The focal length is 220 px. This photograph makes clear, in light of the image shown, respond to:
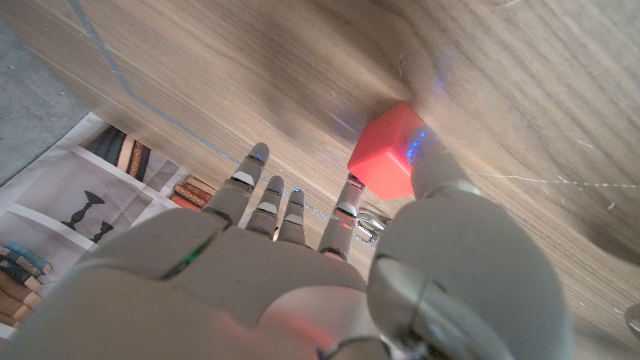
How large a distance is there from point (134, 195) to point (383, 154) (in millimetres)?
641

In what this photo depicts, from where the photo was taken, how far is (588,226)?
0.159 m

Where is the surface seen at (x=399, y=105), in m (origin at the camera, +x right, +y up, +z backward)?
(0.050, 0.050, -0.147)

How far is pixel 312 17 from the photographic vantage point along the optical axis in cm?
13.0

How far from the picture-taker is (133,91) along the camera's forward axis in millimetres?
325

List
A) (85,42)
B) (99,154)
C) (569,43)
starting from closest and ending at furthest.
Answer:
(569,43) → (85,42) → (99,154)

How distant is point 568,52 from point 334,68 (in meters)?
0.113

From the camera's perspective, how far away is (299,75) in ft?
0.547

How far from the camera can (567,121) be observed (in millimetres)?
114

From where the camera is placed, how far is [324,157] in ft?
0.781

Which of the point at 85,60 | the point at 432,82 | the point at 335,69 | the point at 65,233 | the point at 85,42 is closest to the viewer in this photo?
the point at 432,82

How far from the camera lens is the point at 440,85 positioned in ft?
0.420

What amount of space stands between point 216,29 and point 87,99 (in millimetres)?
503

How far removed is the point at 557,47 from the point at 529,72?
1.2cm

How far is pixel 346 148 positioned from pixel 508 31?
130mm

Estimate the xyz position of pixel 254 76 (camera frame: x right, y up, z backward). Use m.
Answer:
(-0.059, 0.087, -0.189)

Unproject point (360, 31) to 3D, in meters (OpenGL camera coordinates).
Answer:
(0.020, 0.080, -0.125)

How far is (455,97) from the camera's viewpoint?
13.0cm

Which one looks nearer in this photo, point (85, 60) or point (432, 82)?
point (432, 82)

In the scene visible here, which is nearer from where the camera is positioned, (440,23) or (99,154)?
(440,23)

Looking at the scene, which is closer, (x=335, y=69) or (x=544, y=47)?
(x=544, y=47)

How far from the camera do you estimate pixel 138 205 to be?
1.751ft

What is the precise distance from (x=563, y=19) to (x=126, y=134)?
747 millimetres
